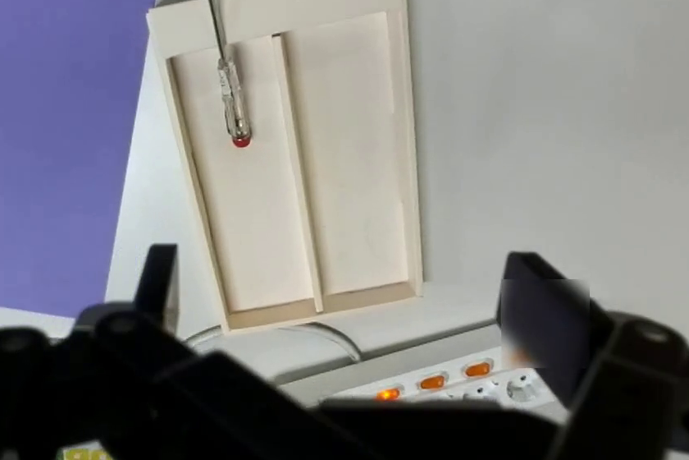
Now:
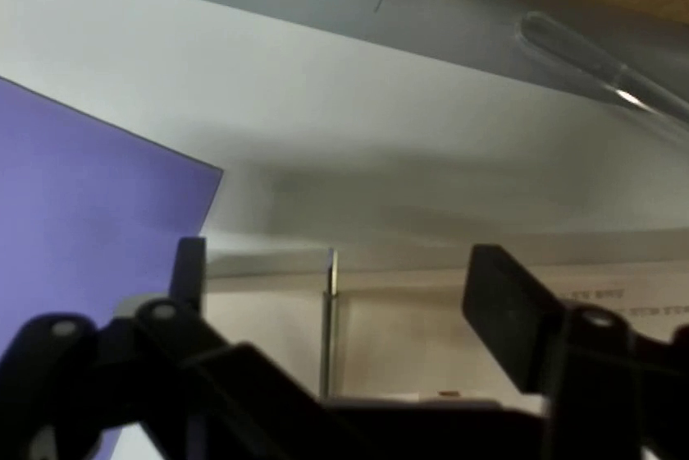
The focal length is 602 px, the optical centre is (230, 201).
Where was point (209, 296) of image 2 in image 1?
[163, 7]
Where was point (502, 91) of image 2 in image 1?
out of view
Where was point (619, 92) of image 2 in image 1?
out of view
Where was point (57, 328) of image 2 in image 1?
on the gripper
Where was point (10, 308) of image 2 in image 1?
[78, 36]
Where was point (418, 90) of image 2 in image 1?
out of view
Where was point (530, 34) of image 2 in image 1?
out of view
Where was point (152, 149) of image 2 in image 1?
out of view
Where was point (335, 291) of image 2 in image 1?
out of view
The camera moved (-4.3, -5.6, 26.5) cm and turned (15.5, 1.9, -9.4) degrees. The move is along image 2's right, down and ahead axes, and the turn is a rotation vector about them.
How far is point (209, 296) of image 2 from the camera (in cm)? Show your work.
In image 1: (163, 7)
Lens distortion: small
Corrected for the turn = (163, 7) rotated by (-15.5, -1.9, 9.4) degrees = (165, 166)
Shift in y = 166 - 296 = -130 px
Pixels from centre = 166 - 201 = -35 px
Depth = (focal length * move down - pixels from centre * move ahead) / shift = (602 * (-5.6) - (-35) * 26.5) / (-130) = (-3371.2 - (-927.5)) / (-130) = -2443.7 / (-130) = 18.8 cm
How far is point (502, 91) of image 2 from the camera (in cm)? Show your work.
In image 1: out of view, so can't triangulate
Depth by eye ~ 20.9 cm
